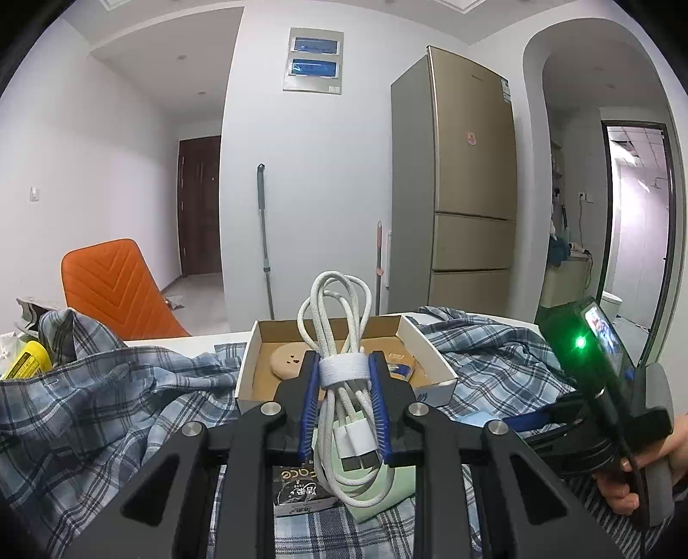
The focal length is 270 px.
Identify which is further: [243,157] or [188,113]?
[188,113]

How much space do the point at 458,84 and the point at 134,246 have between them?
147.1 cm

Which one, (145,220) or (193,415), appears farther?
(145,220)

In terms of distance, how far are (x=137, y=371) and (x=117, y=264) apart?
2.177 feet

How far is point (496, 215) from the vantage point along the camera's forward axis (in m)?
1.073

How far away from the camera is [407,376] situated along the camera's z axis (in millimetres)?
315

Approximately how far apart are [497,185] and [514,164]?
193 millimetres

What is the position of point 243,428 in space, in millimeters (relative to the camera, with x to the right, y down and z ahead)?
(-30, 41, 67)

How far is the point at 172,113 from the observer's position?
2447 millimetres

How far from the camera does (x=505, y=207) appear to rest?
1073 mm

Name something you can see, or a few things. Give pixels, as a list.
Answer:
- bundled white cable (342, 379)

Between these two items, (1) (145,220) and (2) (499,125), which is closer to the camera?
(2) (499,125)

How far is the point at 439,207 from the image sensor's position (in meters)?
1.000

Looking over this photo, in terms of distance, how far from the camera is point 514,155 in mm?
1006

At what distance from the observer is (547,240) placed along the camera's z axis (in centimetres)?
132.0

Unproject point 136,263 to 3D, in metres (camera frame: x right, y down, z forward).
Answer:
(-0.709, -0.092, 0.694)

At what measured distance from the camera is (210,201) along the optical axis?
133.34 inches

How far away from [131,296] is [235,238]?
70.7 cm
